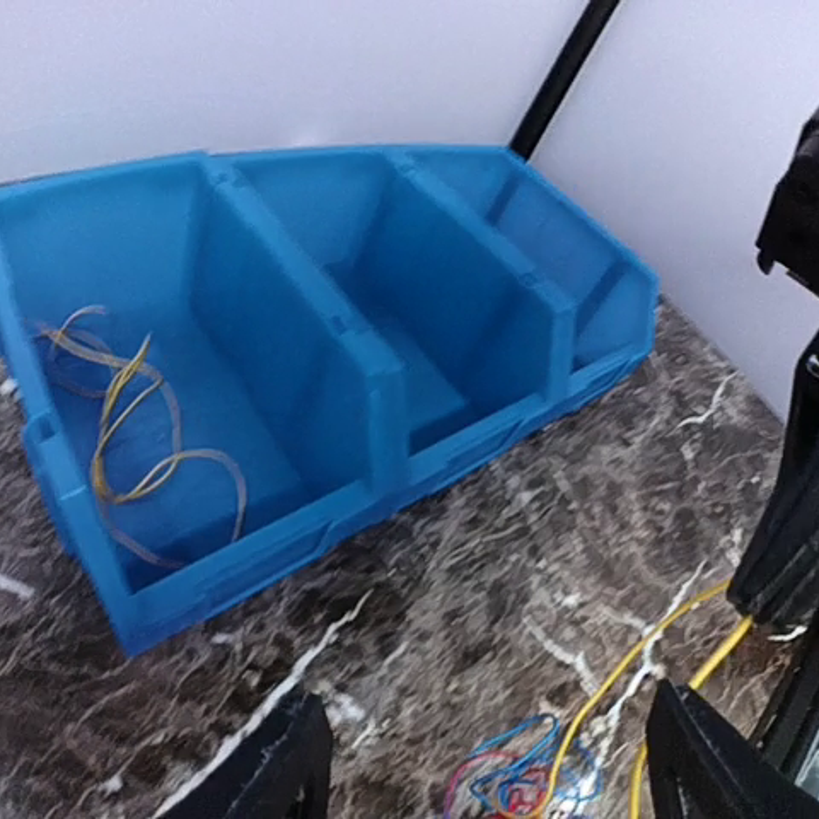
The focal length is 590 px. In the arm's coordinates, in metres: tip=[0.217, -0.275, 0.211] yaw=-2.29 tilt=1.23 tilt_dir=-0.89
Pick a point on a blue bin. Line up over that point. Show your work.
Blue bin: at (323, 348)
Where the gripper would land: (306, 803)
Error right in the image ≈ -0.041 m (measured in the arm's xy plane; from this camera angle, the point appears right of the landing spot)
Error up in the image ≈ 0.188 m
Image right, in the arm's axes = (cos(yaw), sin(yaw)) = (cos(-2.29), sin(-2.29)) = (-0.659, -0.752)
Image up, in the arm's axes = (-sin(yaw), cos(yaw)) = (0.752, -0.659)
Move = error right × image right + error up × image up = -0.041 × (-0.659, -0.752) + 0.188 × (0.752, -0.659) = (0.168, -0.093) m
Target = tip + move = (0.217, -0.275) + (0.168, -0.093) = (0.385, -0.368) m
Length of the move = √(0.168² + (-0.093)²) = 0.192 m
Lined up to begin with (within 0.02 m)? 0.192 ≥ 0.02, so no
